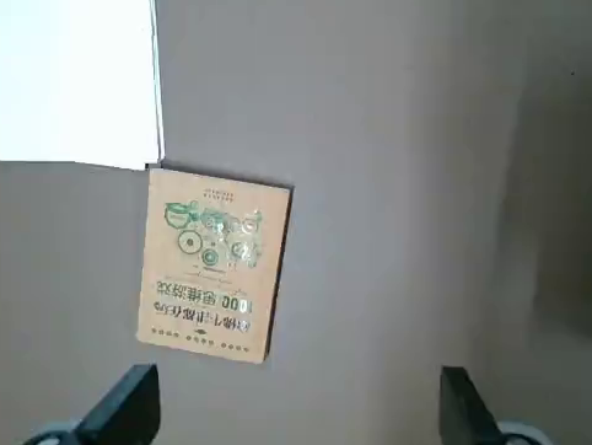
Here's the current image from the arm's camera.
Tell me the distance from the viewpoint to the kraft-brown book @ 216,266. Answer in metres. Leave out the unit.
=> 0.601
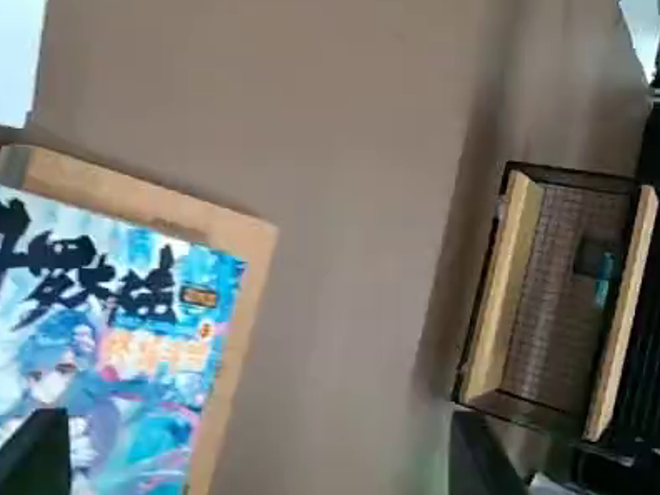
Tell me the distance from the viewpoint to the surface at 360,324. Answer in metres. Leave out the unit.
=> 0.529
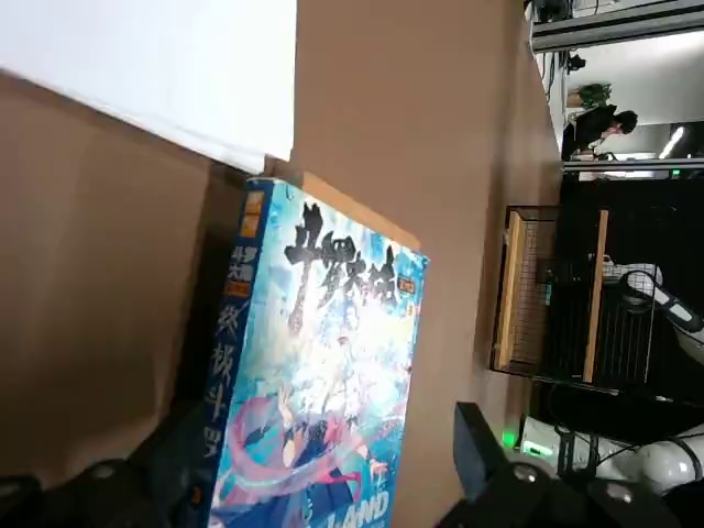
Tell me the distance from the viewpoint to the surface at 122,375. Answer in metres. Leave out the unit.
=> 0.147
